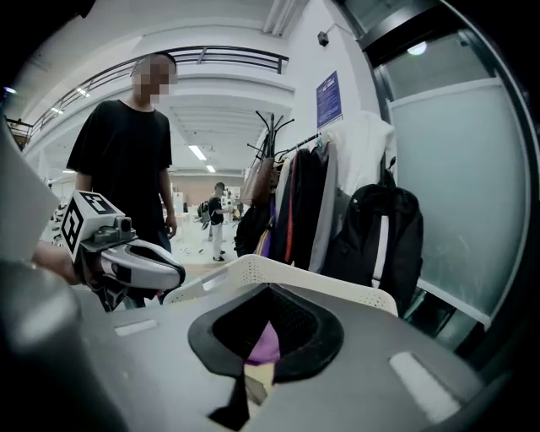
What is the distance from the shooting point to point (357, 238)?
34.5 centimetres

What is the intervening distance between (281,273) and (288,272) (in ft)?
0.072

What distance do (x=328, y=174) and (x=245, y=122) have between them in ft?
8.515

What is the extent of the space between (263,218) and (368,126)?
73.1cm

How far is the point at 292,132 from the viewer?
1.408 meters

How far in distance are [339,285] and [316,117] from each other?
1289 millimetres

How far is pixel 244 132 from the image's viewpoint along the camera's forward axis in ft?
8.666

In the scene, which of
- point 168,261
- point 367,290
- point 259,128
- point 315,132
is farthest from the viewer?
point 259,128

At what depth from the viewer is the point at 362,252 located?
0.342 m

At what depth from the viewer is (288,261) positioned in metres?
0.718

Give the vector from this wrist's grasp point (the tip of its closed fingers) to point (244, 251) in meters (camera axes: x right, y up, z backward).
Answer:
(-0.200, -0.211, -0.892)

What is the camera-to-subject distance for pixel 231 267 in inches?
12.37

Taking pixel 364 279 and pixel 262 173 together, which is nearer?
pixel 364 279

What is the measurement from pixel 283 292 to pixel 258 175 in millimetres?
723

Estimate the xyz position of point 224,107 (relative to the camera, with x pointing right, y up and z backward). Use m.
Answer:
(-0.769, 1.903, -1.702)

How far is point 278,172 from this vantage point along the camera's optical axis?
89.1cm

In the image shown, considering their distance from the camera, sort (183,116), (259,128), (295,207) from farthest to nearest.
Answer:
1. (259,128)
2. (183,116)
3. (295,207)

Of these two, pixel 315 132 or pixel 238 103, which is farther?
pixel 238 103

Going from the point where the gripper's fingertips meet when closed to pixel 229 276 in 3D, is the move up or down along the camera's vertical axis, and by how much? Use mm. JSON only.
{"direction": "down", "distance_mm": 96}

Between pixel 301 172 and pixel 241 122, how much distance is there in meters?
2.452

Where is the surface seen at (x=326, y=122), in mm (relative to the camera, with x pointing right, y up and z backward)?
(447, 768, -828)

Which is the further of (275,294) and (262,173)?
(262,173)

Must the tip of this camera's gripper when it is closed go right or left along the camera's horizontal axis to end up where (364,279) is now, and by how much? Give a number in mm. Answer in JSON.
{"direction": "right", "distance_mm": 284}

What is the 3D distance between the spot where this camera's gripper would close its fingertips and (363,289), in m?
0.235

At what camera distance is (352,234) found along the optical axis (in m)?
0.354

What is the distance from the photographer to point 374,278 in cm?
31.2

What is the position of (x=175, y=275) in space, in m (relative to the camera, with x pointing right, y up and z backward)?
(-0.113, -0.068, -0.126)
